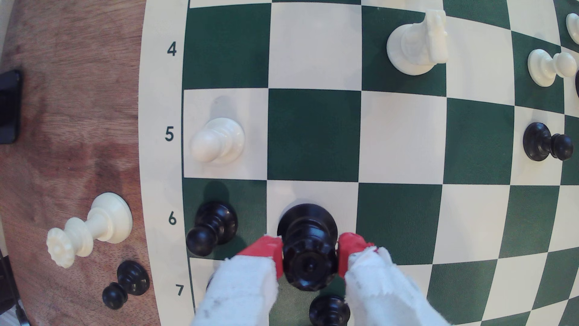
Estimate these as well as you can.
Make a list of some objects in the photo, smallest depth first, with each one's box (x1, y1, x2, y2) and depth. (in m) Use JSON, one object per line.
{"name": "white chess pawn", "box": [387, 10, 448, 75], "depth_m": 0.121}
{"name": "white chess pawn", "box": [190, 118, 245, 164], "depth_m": 0.126}
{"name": "white chess pawn", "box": [527, 49, 577, 87], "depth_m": 0.130}
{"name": "black plastic object", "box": [523, 123, 574, 161], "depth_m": 0.136}
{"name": "white chess pawn", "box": [46, 192, 133, 268], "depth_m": 0.141}
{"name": "black plastic object", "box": [186, 202, 238, 256], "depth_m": 0.143}
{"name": "green white chessboard", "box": [139, 0, 579, 326], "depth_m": 0.146}
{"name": "black chess pawn", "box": [102, 260, 150, 310], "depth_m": 0.152}

